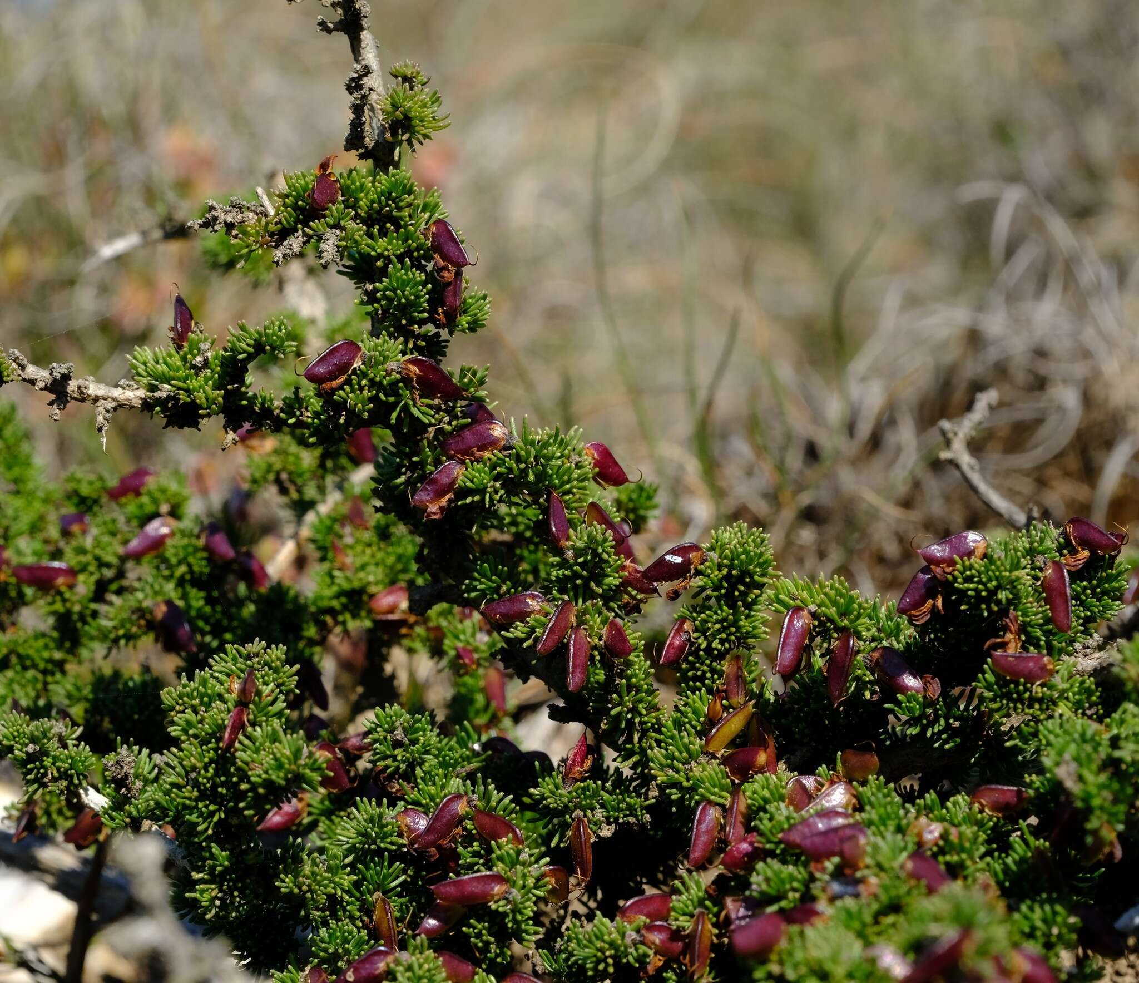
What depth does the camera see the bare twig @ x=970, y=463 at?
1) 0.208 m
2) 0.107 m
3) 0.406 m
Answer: 1) 0.208 m
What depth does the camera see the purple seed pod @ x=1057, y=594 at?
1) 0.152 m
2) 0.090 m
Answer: 1) 0.152 m
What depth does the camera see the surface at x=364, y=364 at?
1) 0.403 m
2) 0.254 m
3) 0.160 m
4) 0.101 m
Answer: 3) 0.160 m
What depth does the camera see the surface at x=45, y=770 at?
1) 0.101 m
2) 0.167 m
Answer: 2) 0.167 m
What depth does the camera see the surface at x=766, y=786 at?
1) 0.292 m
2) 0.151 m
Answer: 2) 0.151 m
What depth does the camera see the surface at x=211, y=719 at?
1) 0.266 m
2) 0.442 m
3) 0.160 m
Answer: 3) 0.160 m
